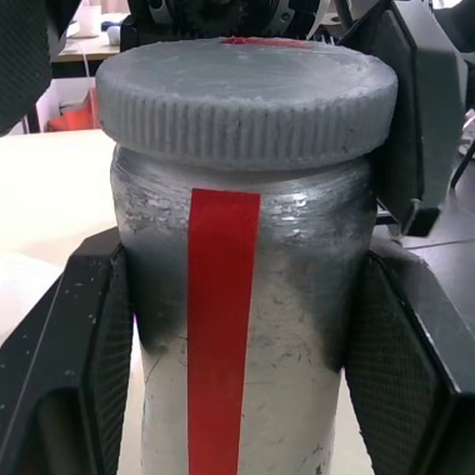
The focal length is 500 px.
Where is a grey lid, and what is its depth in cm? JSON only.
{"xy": [214, 103], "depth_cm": 6.2}
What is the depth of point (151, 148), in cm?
6.7
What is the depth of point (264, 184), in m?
0.07
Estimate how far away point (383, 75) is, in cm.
7.1
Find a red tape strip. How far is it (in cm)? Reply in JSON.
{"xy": [225, 218], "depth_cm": 6.8}
